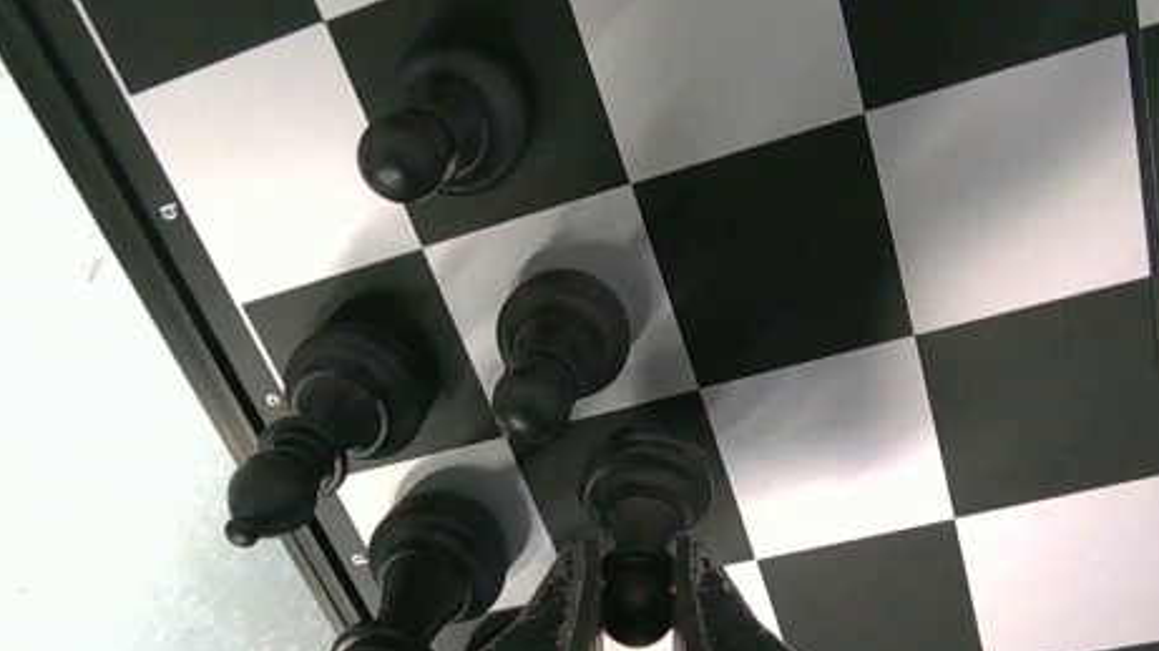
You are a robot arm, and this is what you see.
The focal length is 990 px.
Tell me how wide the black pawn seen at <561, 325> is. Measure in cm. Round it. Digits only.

2

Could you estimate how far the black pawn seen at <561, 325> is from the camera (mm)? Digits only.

149

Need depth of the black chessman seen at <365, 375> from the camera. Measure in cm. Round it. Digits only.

16

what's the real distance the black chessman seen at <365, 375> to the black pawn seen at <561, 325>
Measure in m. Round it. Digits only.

0.03

